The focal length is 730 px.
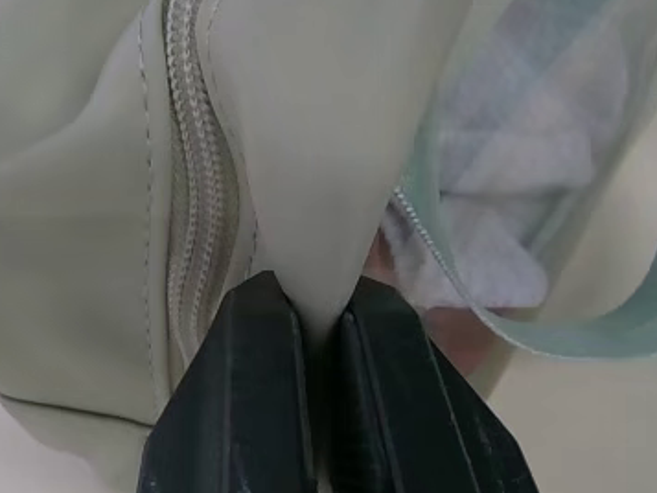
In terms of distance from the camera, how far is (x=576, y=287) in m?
0.23

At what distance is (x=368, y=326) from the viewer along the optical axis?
0.258 ft

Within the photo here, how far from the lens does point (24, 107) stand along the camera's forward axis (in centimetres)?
10.4

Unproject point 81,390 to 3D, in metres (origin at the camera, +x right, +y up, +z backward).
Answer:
(-0.047, -0.027, -0.133)

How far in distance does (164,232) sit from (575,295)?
0.16m

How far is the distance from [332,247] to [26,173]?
49 mm

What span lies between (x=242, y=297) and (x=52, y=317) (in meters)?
0.05

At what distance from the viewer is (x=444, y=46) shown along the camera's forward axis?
95 millimetres

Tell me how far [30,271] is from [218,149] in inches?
1.57

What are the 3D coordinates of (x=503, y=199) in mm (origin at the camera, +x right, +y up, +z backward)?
(50, 14, -217)

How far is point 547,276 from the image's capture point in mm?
228

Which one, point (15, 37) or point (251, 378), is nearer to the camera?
point (251, 378)

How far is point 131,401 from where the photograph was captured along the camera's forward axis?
0.13 meters

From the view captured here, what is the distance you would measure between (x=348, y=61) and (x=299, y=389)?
4.0 cm

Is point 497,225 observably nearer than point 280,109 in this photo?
No

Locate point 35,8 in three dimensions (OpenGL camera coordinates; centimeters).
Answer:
(-4.6, 3.8, -11.0)

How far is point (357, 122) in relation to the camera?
0.08 metres

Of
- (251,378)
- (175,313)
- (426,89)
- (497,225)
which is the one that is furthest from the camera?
(497,225)

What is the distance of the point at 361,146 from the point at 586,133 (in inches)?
6.47

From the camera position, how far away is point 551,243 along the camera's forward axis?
231mm

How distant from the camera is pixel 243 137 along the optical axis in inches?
3.54

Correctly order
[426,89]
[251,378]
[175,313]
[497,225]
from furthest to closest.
[497,225] > [175,313] > [426,89] > [251,378]

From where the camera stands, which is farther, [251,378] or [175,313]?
[175,313]
